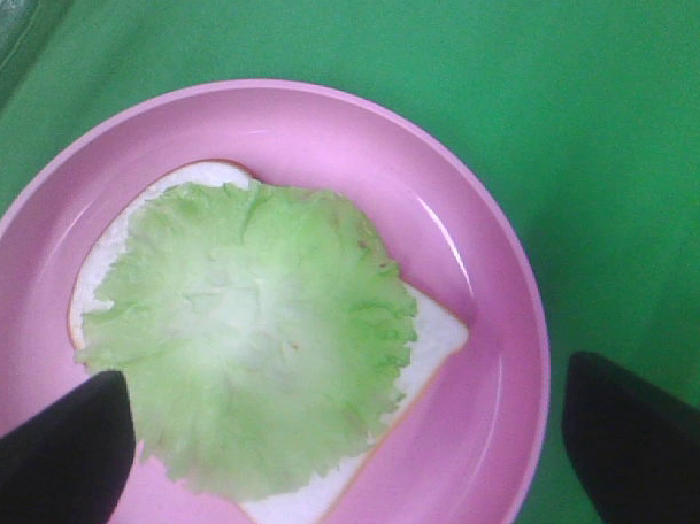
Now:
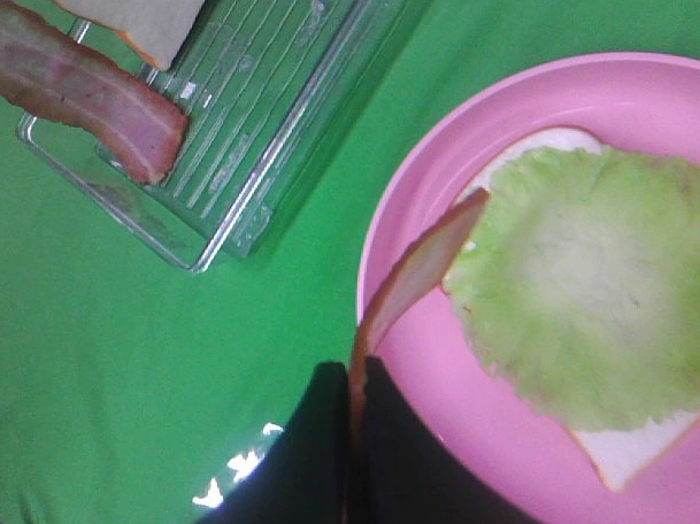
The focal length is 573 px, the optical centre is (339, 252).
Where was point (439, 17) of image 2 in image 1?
[72, 31]
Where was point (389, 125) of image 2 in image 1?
[15, 157]
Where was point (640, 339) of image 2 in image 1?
[300, 387]
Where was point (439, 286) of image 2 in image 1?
[74, 357]
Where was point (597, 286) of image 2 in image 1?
[254, 334]
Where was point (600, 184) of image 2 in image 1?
[252, 221]
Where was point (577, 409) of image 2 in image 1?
[242, 478]
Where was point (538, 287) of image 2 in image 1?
[192, 342]
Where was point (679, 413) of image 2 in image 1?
[343, 460]
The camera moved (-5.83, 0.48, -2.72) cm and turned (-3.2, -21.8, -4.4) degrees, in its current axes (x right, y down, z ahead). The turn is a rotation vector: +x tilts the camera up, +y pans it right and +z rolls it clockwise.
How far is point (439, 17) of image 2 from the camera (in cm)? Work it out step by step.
Match in image 1: (72, 31)
Lens distortion: small
Corrected for the turn = (72, 31) rotated by (3.2, 21.8, 4.4) degrees = (321, 4)
Parallax in x = 321 - 439 = -118 px
Pixels from centre = 321 - 339 = -18 px
Depth = (focal length * move right - pixels from centre * move ahead) / parallax = (573 * (-5.83) - (-18) * (-2.72)) / (-118) = (-3340.59 - 48.96) / (-118) = -3389.55 / (-118) = 28.7 cm
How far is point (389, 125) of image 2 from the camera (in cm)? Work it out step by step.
Match in image 1: (15, 157)
Lens distortion: small
Corrected for the turn = (15, 157) rotated by (3.2, 21.8, 4.4) degrees = (268, 123)
Parallax in x = 268 - 389 = -121 px
Pixels from centre = 268 - 339 = -71 px
Depth = (focal length * move right - pixels from centre * move ahead) / parallax = (573 * (-5.83) - (-71) * (-2.72)) / (-121) = (-3340.59 - 193.12) / (-121) = -3533.71 / (-121) = 29.2 cm
